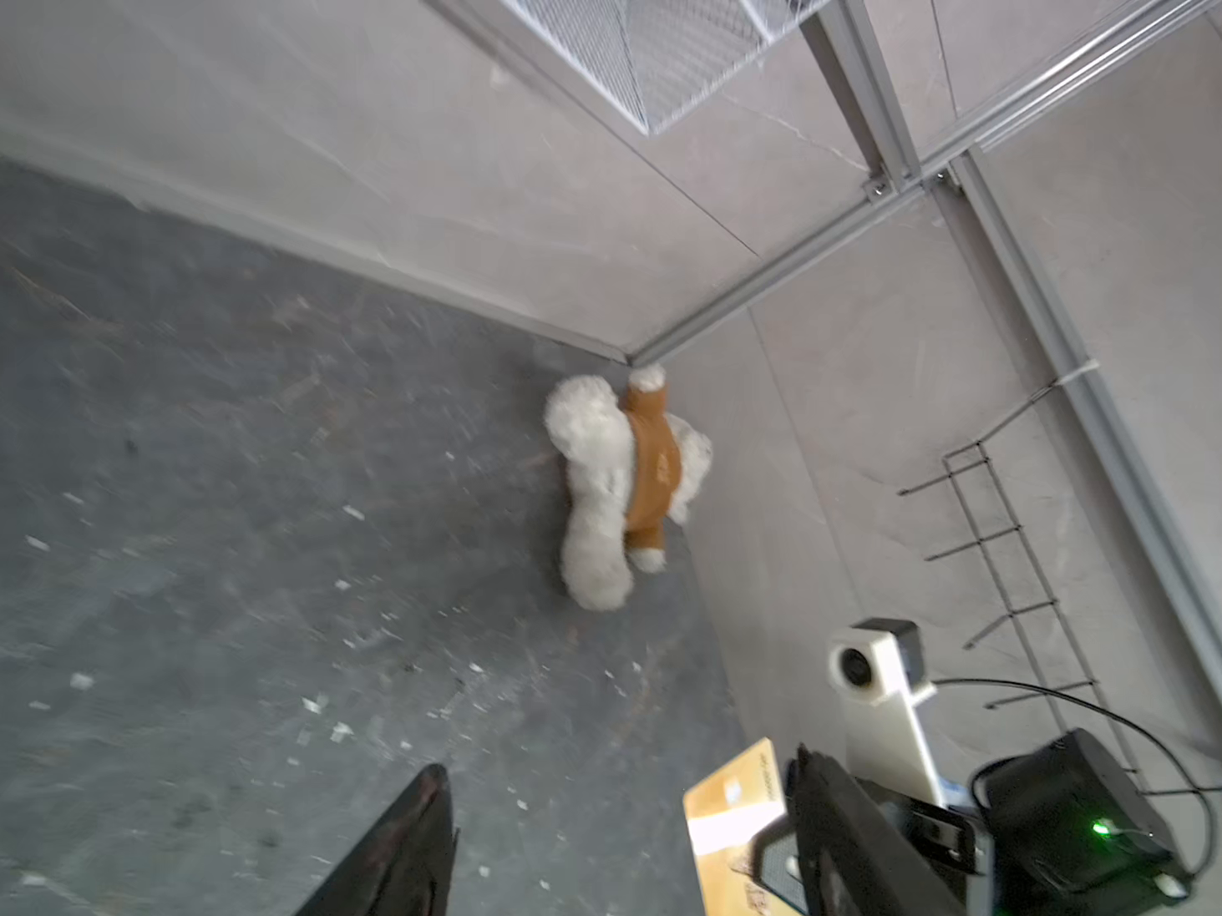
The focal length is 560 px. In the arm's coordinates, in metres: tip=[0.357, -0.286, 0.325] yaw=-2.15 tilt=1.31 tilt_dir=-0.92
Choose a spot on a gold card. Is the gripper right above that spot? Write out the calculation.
Gold card: at (717, 805)
Going straight down, the gripper lands at: (66, 901)
Gap right in the image ≈ 0.156 m
Gap up in the image ≈ 0.030 m
Image right, in the arm's axes = (cos(yaw), sin(yaw)) = (cos(-2.15), sin(-2.15)) = (-0.547, -0.837)
Image up, in the arm's axes = (-sin(yaw), cos(yaw)) = (0.837, -0.547)
Move = gap right × image right + gap up × image up = 0.156 × (-0.547, -0.837) + 0.030 × (0.837, -0.547) = (-0.060, -0.147) m
Goal = tip + move = (0.357, -0.286) + (-0.060, -0.147) = (0.297, -0.433) m
Distance to move = √((-0.060)² + (-0.147)²) = 0.159 m
Lined up (within 0.02 m)? 0.159 ≥ 0.02, so no
